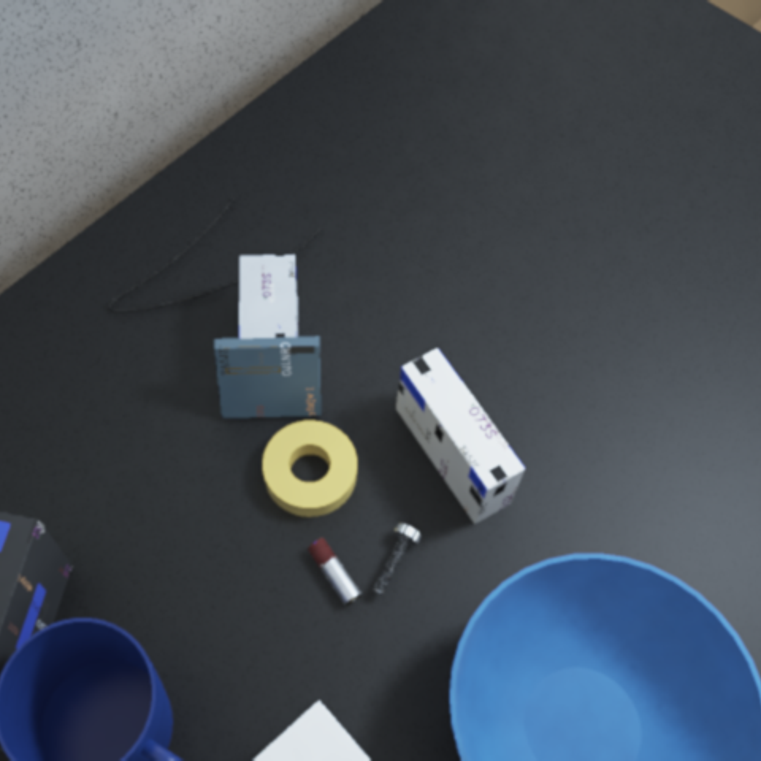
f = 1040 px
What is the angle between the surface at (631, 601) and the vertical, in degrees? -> 29 degrees
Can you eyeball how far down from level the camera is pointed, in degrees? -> 62 degrees
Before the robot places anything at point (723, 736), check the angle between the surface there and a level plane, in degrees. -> 60 degrees
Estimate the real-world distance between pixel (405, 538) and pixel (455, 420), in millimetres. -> 95 mm
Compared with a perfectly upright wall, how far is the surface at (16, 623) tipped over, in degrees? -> 0 degrees
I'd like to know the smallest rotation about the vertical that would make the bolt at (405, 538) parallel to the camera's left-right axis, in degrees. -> 63 degrees
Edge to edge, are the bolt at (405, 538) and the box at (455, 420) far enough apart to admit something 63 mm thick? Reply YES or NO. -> NO
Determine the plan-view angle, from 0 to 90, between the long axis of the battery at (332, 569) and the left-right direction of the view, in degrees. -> 56 degrees
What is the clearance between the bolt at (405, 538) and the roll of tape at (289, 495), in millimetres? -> 44 mm
